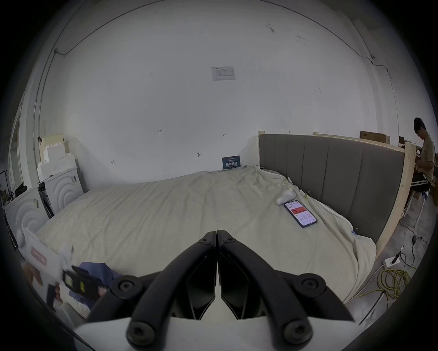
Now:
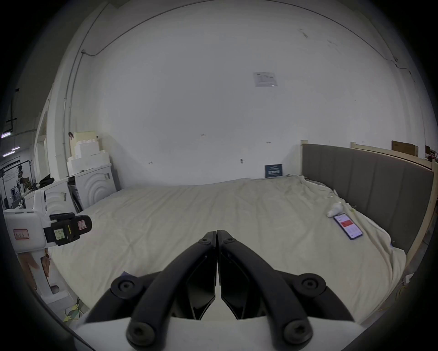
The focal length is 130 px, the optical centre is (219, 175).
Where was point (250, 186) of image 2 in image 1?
[205, 178]
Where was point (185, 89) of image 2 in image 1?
[143, 87]
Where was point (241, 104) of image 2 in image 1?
[197, 99]
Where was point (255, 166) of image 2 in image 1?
[213, 158]
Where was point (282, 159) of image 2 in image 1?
[239, 150]
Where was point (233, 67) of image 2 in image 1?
[191, 63]
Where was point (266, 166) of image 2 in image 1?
[224, 159]
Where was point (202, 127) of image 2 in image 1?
[159, 123]
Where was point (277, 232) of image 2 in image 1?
[220, 221]
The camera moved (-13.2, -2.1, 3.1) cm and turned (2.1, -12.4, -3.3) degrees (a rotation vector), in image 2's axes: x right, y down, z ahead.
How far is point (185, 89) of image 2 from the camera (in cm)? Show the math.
Match in image 1: (143, 87)
Lens distortion: too large to triangulate
Depth by eye ≈ 107.6 cm
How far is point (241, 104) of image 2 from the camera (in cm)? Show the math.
Match in image 1: (197, 99)
Lens distortion: too large to triangulate
Depth by eye ≈ 107.0 cm
